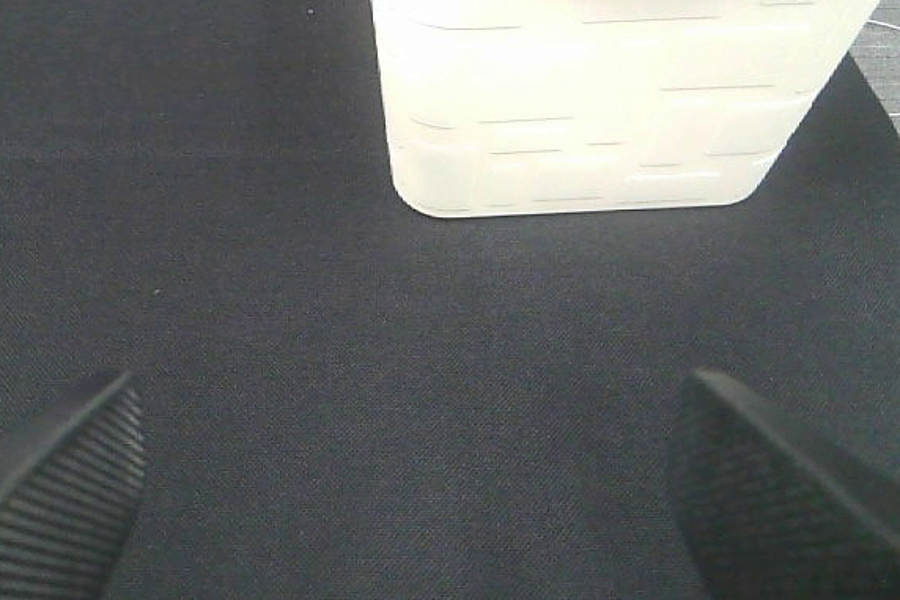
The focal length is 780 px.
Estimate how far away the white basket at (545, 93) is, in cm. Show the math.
Actual size ≈ 20.8 cm
Opposite edges: (380, 58), (833, 70)
Apparent size = √((833 - 380)² + (70 - 58)²) = 453 px
Distance = focal length × actual size / apparent size = 780 × 20.8 / 453 = 35.8 cm
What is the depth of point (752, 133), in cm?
39.8
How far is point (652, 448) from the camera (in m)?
0.364
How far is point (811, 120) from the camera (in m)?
0.494
